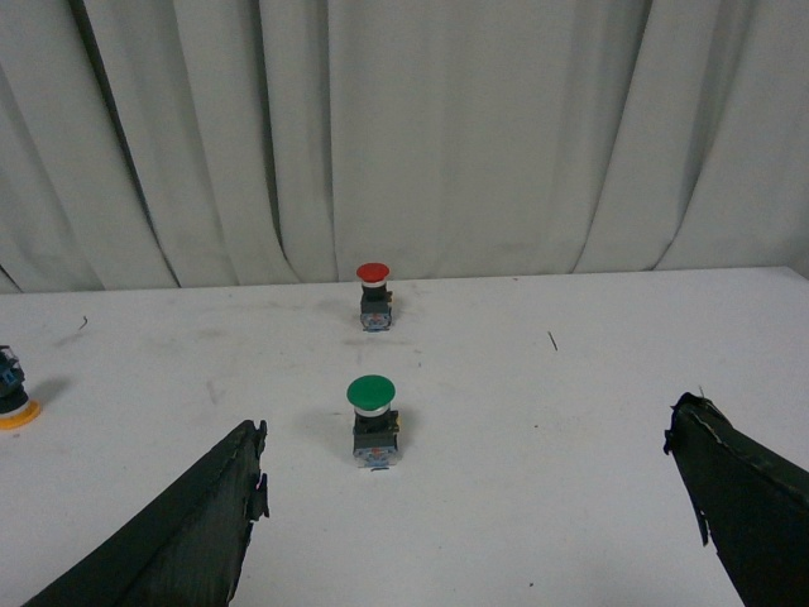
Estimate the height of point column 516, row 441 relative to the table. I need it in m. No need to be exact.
0.00
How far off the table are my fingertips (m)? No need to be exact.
0.27
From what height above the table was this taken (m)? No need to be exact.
0.34
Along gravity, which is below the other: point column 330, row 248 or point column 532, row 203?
point column 330, row 248
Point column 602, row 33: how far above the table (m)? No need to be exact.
0.31
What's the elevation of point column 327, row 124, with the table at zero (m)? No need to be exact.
0.22
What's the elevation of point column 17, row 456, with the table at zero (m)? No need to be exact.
0.00
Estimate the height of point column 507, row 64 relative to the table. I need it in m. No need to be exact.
0.28
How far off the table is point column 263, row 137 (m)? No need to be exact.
0.21
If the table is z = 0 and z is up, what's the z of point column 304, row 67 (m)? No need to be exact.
0.28
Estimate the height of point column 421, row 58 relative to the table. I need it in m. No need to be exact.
0.29
